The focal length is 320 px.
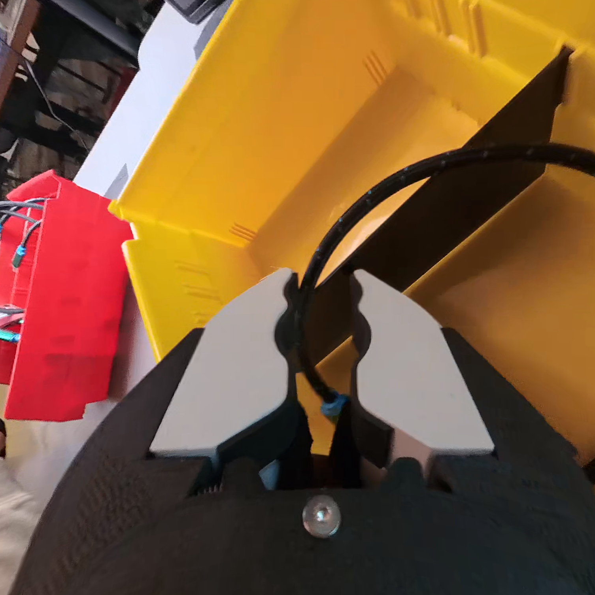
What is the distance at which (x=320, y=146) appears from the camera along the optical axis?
9.60 inches

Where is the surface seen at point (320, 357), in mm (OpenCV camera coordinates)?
(17, 39, 208)

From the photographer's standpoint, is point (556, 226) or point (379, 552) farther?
point (556, 226)

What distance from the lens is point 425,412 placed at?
0.067 meters

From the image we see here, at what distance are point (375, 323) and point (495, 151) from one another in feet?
0.243

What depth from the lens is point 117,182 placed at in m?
0.532

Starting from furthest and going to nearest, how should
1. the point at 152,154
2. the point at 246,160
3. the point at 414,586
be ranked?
1. the point at 246,160
2. the point at 152,154
3. the point at 414,586

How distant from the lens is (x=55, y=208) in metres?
0.390

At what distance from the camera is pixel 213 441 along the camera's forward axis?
66mm

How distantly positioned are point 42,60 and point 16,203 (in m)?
1.505

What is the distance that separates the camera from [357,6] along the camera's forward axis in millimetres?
182

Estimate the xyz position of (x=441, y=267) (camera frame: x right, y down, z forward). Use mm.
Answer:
(86, -18, 179)

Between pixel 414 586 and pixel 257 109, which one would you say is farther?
pixel 257 109

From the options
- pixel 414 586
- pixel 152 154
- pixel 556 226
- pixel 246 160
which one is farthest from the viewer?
pixel 246 160

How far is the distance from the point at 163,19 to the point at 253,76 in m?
0.432

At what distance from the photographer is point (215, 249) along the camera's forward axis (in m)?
0.267

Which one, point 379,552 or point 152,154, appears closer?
point 379,552

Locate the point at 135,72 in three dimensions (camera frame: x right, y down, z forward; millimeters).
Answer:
(-832, -1181, 1756)

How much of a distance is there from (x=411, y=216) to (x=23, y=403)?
1.481 ft

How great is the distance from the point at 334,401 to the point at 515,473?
111mm

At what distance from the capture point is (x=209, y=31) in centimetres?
39.5

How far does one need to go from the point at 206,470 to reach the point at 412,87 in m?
0.245

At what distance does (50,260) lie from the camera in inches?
15.31
